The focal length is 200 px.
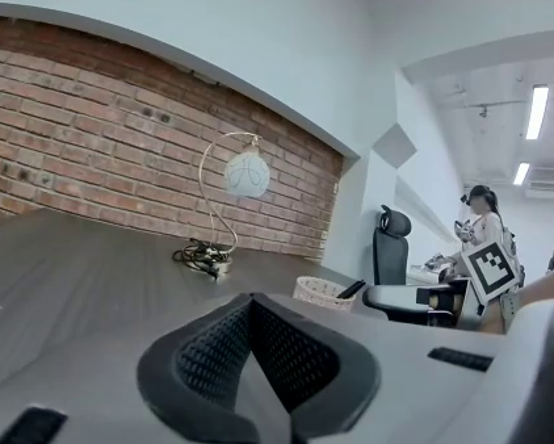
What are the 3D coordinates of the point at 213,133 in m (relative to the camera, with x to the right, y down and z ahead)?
(-0.267, -0.376, 0.755)

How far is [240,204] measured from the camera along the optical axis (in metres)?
0.889

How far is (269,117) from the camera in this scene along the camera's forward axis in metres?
0.904

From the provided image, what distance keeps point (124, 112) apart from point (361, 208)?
125.8 cm

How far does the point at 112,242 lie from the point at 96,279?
22.6 cm

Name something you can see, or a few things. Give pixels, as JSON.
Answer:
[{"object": "holder", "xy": [322, 289]}]

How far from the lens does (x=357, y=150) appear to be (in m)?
1.148

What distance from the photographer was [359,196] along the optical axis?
1157 mm

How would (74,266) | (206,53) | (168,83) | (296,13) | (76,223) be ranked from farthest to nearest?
(296,13) → (168,83) → (206,53) → (76,223) → (74,266)

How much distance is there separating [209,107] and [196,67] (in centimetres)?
17.5

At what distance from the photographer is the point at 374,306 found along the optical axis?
24.6 cm

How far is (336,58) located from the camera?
96.4cm

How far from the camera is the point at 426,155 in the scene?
1959 millimetres

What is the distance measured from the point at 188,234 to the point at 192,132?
0.426 metres

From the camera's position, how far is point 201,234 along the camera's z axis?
0.798 metres

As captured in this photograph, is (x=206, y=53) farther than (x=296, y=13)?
No

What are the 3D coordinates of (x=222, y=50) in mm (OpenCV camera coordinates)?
(-197, -668, 581)

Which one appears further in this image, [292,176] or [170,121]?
[292,176]
